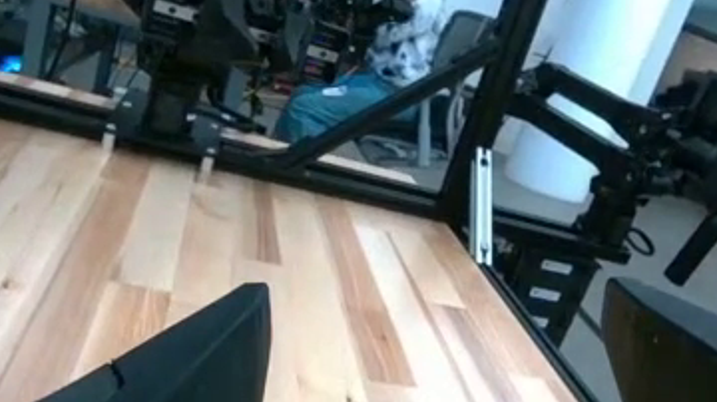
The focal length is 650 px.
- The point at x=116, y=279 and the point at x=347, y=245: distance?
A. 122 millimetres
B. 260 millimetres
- B
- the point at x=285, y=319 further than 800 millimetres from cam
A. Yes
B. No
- B
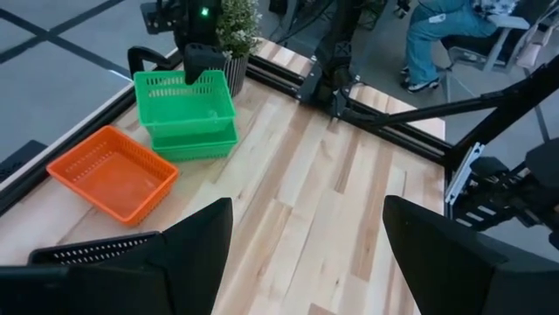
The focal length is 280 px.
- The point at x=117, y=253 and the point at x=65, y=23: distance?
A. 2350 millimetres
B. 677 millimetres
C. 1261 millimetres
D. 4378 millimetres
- A
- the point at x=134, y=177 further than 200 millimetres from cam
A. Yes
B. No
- A
